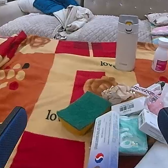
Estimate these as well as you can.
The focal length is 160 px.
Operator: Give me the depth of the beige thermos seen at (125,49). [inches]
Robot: I'd say 17.6 inches.
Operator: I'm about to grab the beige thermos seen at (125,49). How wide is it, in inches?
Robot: The beige thermos seen at (125,49): about 2.4 inches.
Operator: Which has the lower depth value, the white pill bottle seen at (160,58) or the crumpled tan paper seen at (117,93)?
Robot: I'd say the crumpled tan paper.
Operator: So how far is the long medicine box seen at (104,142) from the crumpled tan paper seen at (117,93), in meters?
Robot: Roughly 0.111 meters in a straight line.
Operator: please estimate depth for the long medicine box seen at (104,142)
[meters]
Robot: Its depth is about 0.231 meters.
